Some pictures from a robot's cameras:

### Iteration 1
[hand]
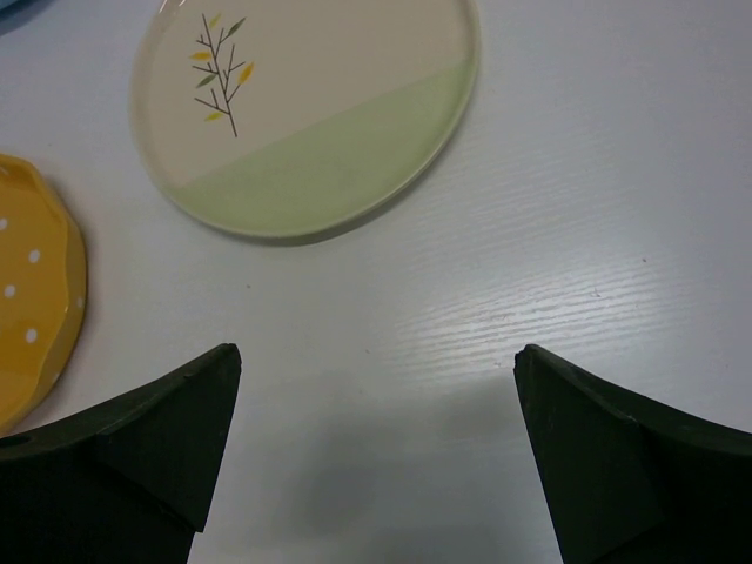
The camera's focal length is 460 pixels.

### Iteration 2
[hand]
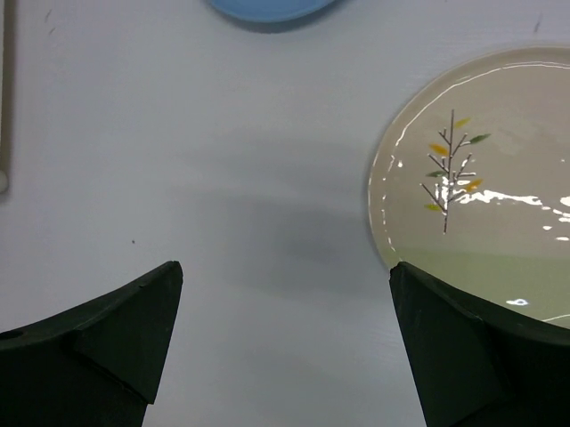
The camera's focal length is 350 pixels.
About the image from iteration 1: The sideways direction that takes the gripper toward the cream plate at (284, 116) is left.
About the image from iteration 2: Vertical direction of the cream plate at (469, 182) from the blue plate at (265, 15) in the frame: down
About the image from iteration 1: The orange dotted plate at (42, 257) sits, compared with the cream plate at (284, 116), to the left in the photo.
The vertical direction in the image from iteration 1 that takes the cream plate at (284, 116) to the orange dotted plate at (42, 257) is down.
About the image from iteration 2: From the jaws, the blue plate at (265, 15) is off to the left as seen in the photo.
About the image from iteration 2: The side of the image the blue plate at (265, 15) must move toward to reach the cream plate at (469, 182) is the right.
